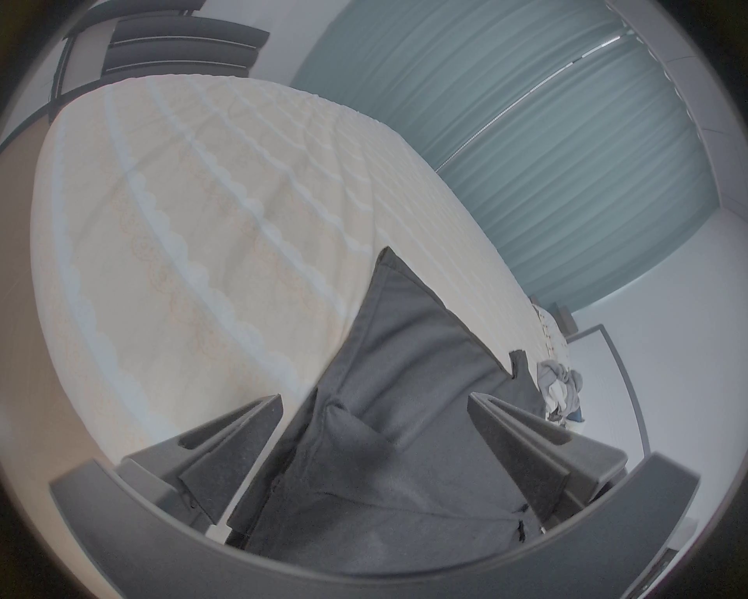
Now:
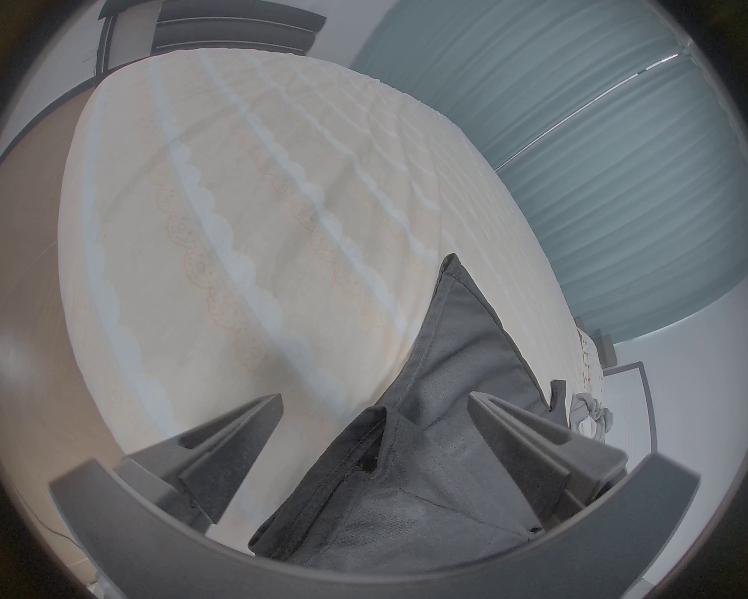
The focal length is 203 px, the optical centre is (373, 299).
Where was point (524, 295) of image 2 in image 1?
[468, 278]
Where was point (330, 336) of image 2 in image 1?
[277, 323]
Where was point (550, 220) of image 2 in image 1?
[493, 209]
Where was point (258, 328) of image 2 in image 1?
[215, 322]
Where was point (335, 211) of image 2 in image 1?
[274, 220]
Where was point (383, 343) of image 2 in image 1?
[327, 327]
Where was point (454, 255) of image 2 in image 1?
[388, 248]
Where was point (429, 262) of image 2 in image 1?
[364, 256]
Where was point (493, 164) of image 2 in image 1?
[434, 164]
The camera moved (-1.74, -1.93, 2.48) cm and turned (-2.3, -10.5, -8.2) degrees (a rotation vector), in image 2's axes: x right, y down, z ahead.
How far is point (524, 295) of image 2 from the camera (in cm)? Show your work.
In image 1: (468, 278)
Lens distortion: too large to triangulate
Depth by eye ≈ 37.5 cm
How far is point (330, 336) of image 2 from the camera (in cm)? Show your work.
In image 1: (277, 323)
Lens distortion: small
With the camera's turn undone = (277, 323) rotated by (2.3, 10.5, 8.2) degrees = (318, 303)
Shift in y = 303 - 336 = -33 px
Pixels from centre = 303 - 299 = 4 px
Depth = (focal length × move down - pixels from centre × move ahead) / shift = (203 × (-1.93) - 4 × 2.48) / (-33) = (-391.79 - 9.92) / (-33) = -401.71 / (-33) = 12.2 cm
